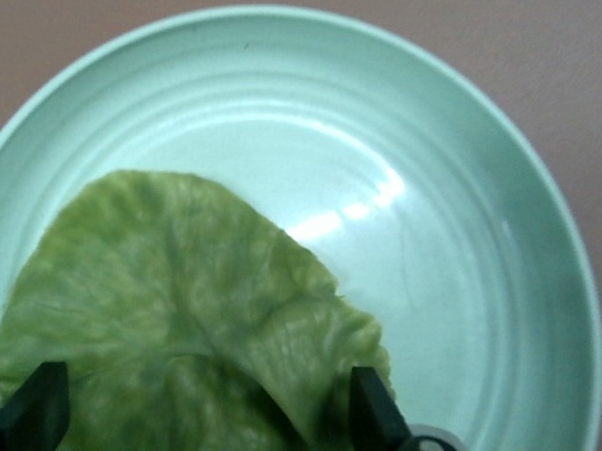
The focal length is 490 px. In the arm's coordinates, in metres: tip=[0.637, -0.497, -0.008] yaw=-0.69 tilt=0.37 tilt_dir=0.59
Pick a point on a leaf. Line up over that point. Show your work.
Leaf: pixel (198, 341)
Where the gripper would land: (209, 391)
Gap right in the image ≈ -0.003 m
Gap up in the image ≈ 0.017 m
Image right, in the arm's axes = (cos(yaw), sin(yaw)) = (cos(-0.69), sin(-0.69)) = (0.771, -0.637)
Image up, in the arm's axes = (-sin(yaw), cos(yaw)) = (0.637, 0.771)
Move = gap right × image right + gap up × image up = -0.003 × (0.771, -0.637) + 0.017 × (0.637, 0.771) = (0.009, 0.015) m
Target = tip + move = (0.637, -0.497) + (0.009, 0.015) = (0.646, -0.482) m
Length of the move = √(0.009² + 0.015²) = 0.017 m
Lined up already (within 0.02 m)? 0.017 < 0.02, so yes
